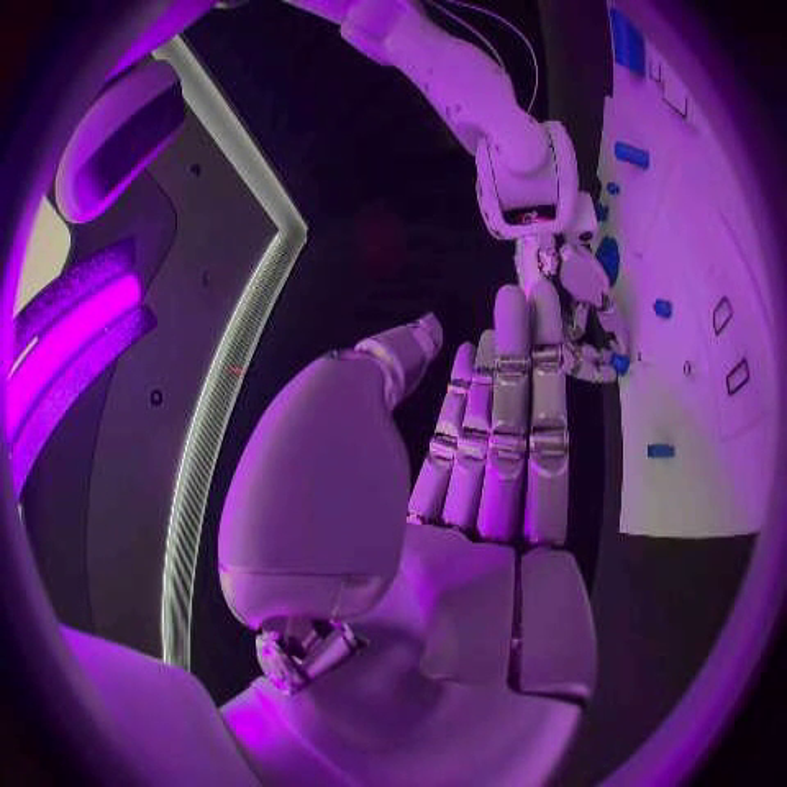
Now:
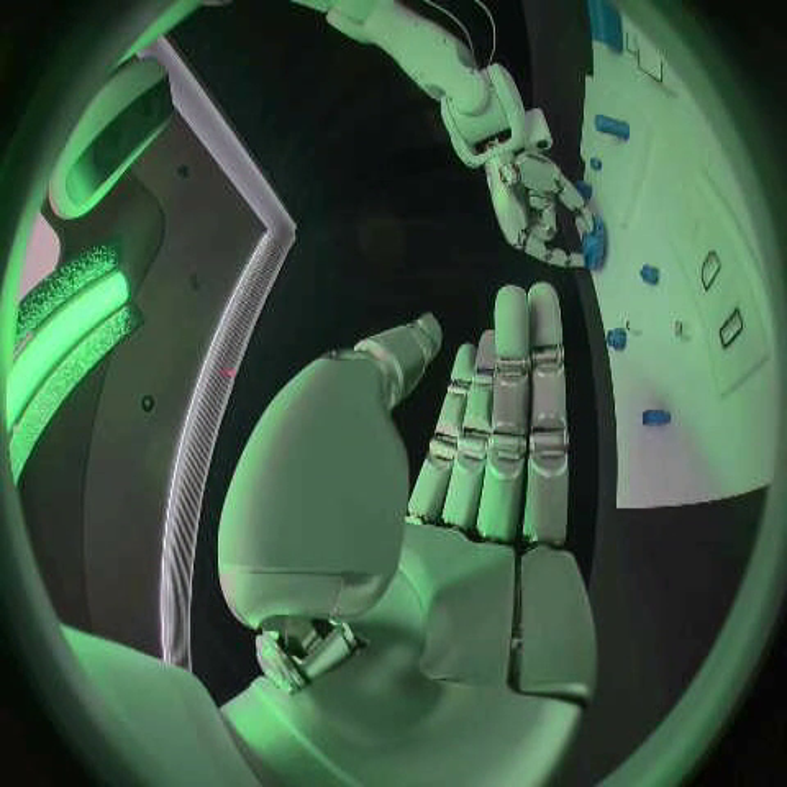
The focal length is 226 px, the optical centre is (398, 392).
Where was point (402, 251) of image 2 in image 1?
[413, 257]
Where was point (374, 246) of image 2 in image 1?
[385, 251]
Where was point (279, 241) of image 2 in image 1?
[291, 242]
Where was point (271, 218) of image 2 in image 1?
[283, 219]
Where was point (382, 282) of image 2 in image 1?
[393, 288]
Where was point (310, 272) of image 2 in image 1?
[321, 275]
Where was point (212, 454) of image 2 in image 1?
[218, 452]
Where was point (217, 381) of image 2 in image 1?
[225, 379]
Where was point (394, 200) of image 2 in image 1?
[406, 205]
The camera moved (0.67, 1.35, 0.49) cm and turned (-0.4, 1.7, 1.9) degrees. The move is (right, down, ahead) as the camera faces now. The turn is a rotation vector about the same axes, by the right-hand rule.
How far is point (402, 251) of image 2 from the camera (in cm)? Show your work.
Match in image 1: (413, 257)
Lens distortion: too large to triangulate
Estimated depth ≈ 99.5 cm
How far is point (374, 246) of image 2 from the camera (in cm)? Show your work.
Match in image 1: (385, 251)
Lens distortion: too large to triangulate
Estimated depth ≈ 108.0 cm
